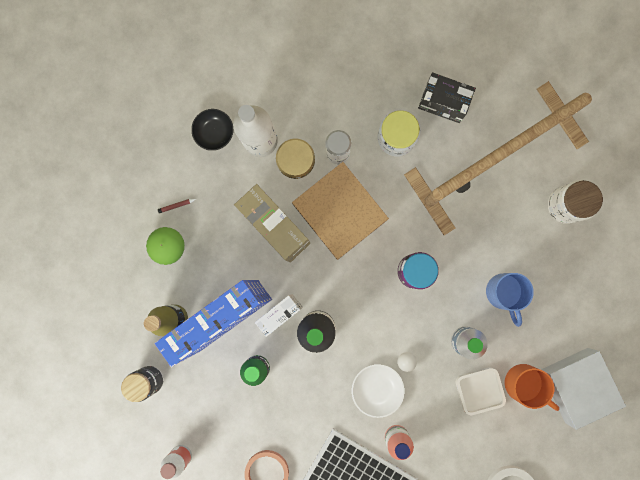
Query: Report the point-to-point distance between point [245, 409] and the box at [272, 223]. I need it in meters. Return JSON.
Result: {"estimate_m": 0.45}
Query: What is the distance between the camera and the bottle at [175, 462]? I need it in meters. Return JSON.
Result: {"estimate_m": 1.69}
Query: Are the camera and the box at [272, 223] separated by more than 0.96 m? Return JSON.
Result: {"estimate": true}
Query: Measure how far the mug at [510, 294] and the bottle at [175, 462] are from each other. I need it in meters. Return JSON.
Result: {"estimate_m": 0.79}
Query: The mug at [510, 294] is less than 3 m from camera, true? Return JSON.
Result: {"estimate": true}
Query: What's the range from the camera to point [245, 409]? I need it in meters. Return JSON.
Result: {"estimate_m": 1.81}
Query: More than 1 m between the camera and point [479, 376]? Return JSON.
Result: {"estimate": true}
